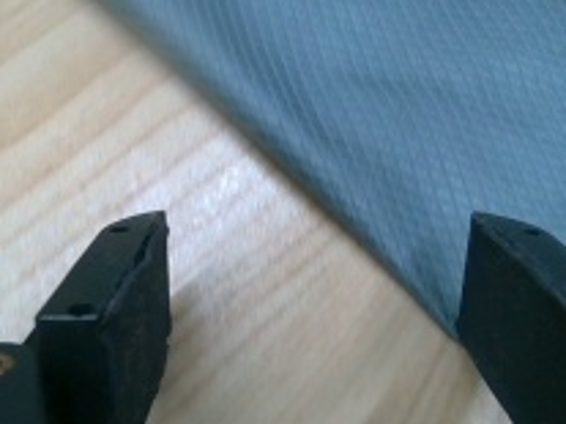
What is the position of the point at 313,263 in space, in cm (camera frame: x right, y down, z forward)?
(0.6, 1.0, 11.4)

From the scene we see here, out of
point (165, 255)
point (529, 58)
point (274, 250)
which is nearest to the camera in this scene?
point (165, 255)

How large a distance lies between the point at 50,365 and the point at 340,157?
0.075 metres

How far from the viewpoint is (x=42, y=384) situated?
0.062 m

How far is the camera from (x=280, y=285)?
0.112 m

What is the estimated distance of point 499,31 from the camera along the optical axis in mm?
140

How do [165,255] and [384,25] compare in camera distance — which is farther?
[384,25]

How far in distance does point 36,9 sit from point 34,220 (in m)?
0.056

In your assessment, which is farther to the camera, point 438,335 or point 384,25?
point 384,25

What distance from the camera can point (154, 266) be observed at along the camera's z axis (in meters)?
0.086

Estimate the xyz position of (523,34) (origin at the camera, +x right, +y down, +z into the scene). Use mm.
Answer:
(55, -41, 140)

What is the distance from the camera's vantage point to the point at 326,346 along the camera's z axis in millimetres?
107

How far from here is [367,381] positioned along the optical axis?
104 millimetres

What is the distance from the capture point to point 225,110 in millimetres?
129

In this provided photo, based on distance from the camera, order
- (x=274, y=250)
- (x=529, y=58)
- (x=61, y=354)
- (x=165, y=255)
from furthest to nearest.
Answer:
(x=529, y=58) → (x=274, y=250) → (x=165, y=255) → (x=61, y=354)

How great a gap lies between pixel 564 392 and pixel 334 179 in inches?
2.50

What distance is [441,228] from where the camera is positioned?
0.118 m

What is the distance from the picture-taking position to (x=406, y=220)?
4.66 inches

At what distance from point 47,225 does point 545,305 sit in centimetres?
9.0

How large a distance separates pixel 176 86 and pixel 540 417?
96mm

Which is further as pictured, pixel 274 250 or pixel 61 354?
pixel 274 250

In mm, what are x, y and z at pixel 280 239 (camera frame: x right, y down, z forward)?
(-1, 5, 116)

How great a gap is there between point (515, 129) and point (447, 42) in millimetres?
26
